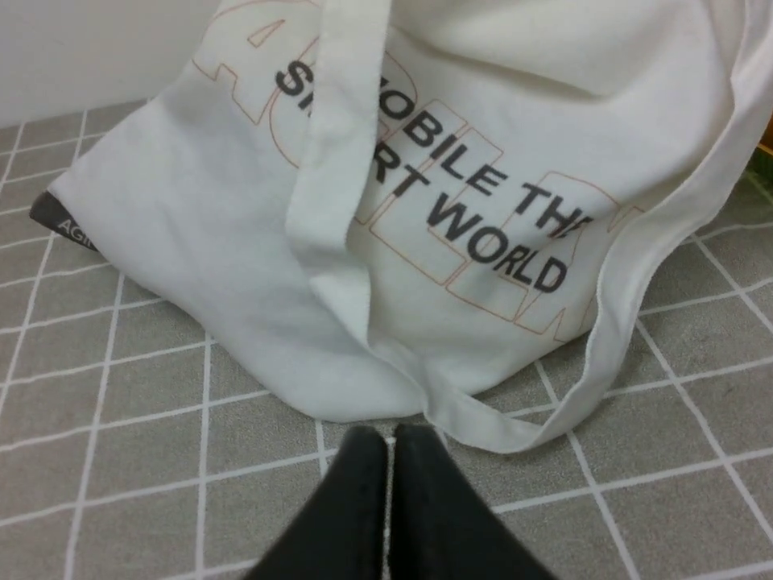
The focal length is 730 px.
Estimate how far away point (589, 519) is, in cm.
24.9
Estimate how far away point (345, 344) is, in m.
0.278
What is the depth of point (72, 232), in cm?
36.6
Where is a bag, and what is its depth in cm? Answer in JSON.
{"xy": [411, 180], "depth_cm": 25.1}
